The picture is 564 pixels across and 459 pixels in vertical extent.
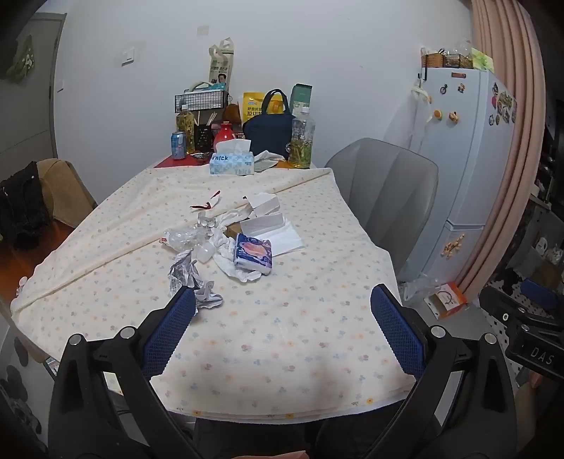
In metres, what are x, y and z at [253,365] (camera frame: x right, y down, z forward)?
(-0.030, 0.147, 0.194)

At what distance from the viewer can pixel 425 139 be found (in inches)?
38.98

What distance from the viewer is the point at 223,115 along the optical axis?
3.181ft

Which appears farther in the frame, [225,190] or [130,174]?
[130,174]

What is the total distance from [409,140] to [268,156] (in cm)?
96.3

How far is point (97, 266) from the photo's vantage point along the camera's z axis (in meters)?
0.27

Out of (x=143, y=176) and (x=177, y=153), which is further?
(x=177, y=153)

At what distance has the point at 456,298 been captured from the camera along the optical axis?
40.45 inches

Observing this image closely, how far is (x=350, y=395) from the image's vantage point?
167 millimetres

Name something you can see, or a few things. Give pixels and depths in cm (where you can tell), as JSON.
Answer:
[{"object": "tissue pack", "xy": [253, 253], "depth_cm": 31.0}, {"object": "crumpled foil wrapper", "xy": [187, 279], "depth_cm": 22.7}, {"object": "tissue box", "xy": [232, 161], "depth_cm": 62.0}, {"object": "bench", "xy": [289, 360], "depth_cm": 20.3}, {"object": "crushed clear bottle", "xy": [183, 238]}]

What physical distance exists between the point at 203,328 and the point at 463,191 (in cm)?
117.5

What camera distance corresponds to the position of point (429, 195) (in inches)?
21.52

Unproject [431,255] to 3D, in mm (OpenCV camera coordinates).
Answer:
(856, 166, 1019)

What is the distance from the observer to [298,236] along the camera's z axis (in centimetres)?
38.9

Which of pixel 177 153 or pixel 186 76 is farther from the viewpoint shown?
pixel 186 76

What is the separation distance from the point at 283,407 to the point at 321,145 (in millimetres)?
1224

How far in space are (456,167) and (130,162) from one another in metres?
1.86

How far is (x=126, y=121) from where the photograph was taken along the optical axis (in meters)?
0.95
